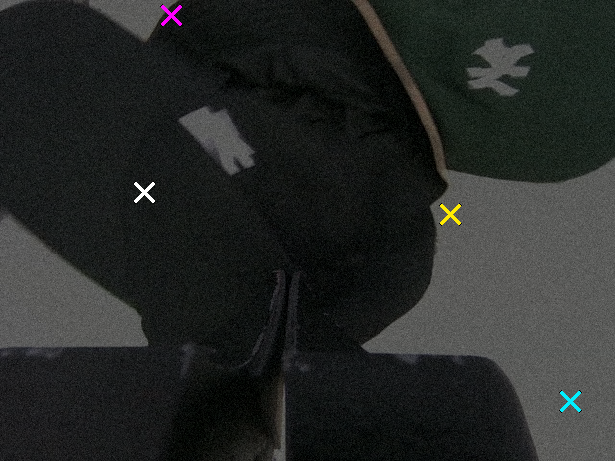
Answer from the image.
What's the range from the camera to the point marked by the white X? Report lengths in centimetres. 21.9
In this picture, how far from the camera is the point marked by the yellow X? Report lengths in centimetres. 37.5
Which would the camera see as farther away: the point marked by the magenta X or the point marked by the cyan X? point marked by the cyan X
